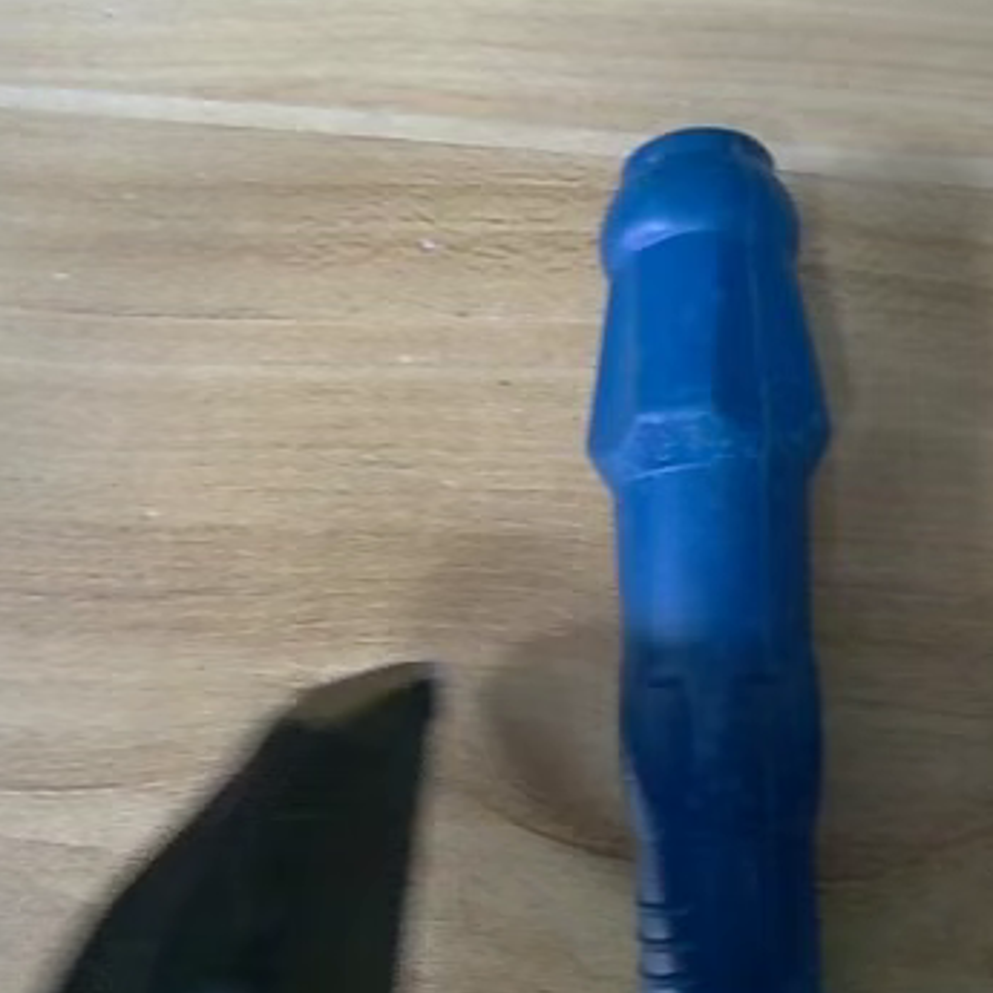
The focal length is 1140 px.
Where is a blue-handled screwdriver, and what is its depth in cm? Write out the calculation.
Location: (706, 436)
Edge pixels: (621, 695), (817, 691)
Apparent size = √((817 - 621)² + (695 - 691)²) = 196 px
Physical size ≈ 1.7 cm
Depth = focal length × physical size / apparent size = 1140 × 1.7 / 196 = 9.9 cm
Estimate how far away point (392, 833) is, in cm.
9.4
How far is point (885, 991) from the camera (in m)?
0.105
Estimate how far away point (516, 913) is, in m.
0.110
